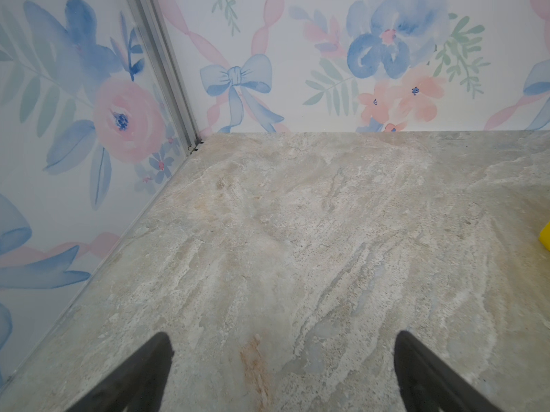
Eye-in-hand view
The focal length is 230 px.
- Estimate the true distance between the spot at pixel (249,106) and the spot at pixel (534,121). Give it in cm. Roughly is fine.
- About 51 cm
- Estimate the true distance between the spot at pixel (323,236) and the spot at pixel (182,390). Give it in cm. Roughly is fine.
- About 18 cm
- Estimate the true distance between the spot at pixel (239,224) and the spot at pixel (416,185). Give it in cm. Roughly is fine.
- About 24 cm
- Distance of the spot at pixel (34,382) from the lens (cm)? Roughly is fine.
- About 20 cm
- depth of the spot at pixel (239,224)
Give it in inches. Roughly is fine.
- About 12 in
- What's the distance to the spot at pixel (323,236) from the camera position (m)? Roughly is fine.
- About 0.27 m
